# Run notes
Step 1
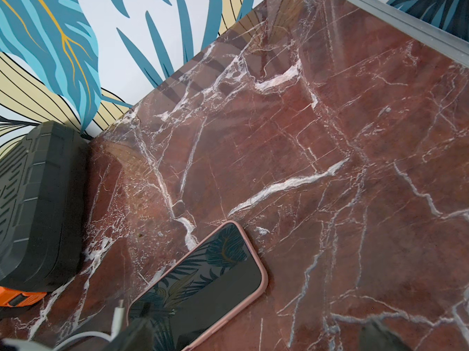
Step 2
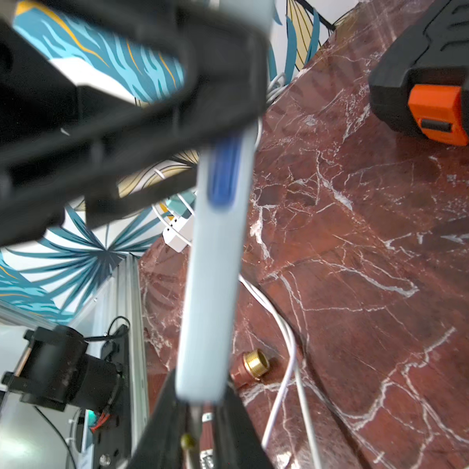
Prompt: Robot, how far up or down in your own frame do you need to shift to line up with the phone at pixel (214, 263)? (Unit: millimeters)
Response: up 59

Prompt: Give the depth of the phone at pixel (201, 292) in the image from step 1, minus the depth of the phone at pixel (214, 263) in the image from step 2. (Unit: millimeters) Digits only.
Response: 166

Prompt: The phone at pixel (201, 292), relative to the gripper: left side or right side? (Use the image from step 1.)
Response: left

